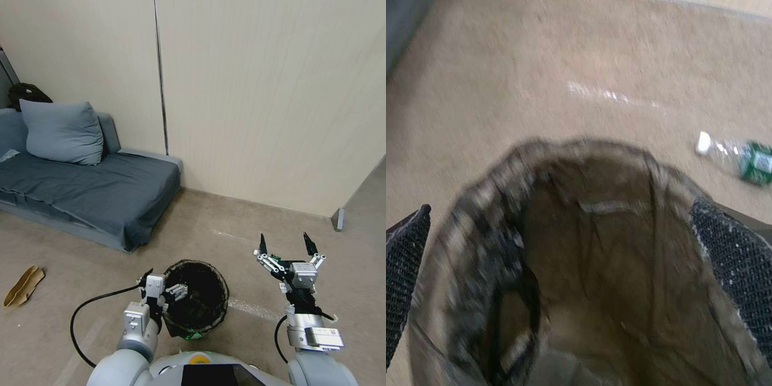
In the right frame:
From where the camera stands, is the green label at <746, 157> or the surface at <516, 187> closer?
the surface at <516, 187>
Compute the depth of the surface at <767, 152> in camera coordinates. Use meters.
approximately 0.680 meters
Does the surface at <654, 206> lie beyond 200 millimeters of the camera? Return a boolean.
true
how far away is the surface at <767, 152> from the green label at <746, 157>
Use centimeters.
approximately 3.5 centimeters
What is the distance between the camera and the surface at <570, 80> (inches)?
approximately 30.1 inches
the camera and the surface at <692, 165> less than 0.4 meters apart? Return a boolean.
false
